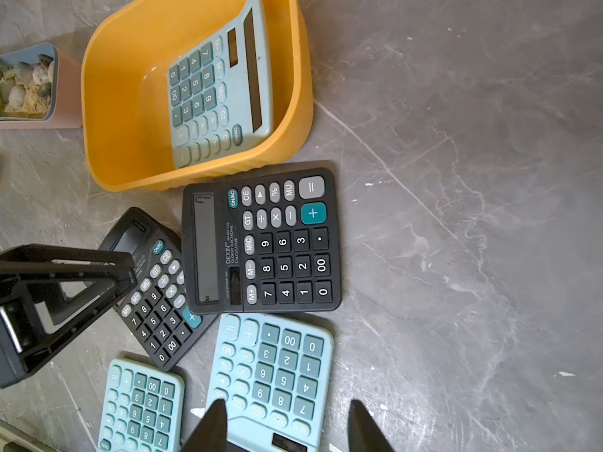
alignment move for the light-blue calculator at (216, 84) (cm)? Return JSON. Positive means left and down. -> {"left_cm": 6.7, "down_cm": -9.3}
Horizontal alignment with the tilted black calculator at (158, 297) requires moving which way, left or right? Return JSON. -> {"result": "left"}
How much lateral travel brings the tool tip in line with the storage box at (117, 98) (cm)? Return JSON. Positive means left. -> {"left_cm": 19.1}
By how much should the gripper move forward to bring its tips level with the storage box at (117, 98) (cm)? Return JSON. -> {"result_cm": 30.9}
